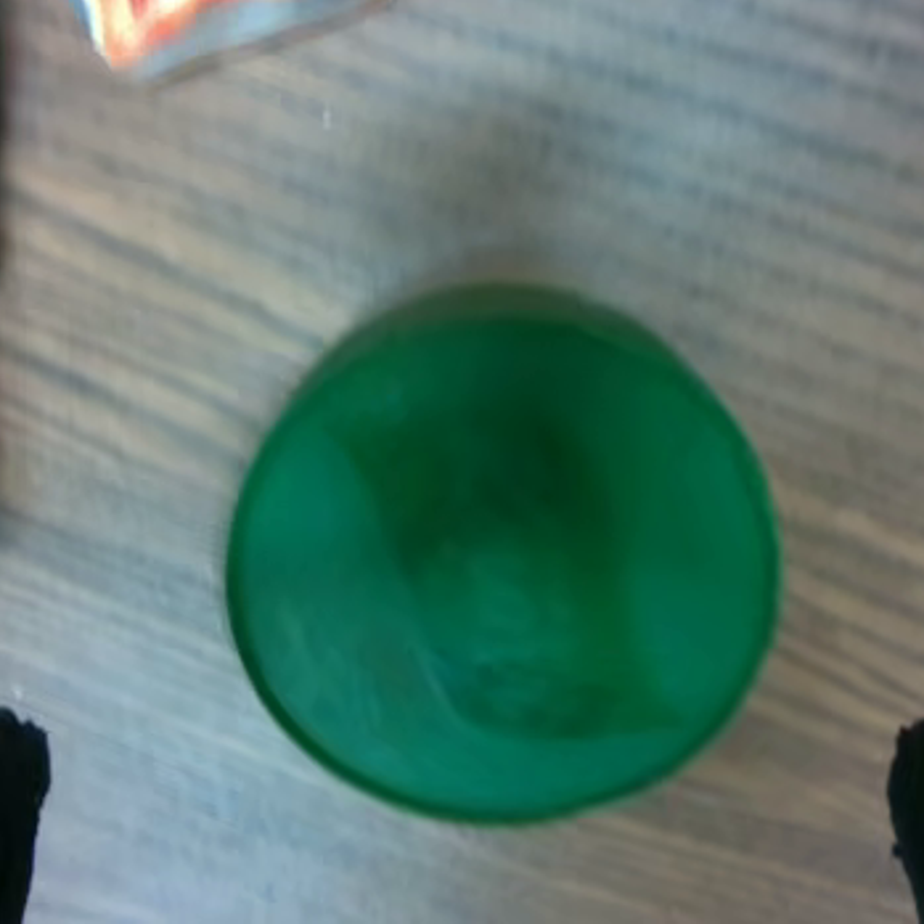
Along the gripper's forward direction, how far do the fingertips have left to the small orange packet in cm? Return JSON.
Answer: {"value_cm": 8.2}
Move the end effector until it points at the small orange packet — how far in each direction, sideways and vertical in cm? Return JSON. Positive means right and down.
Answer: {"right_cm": -5.1, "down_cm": -7.6}
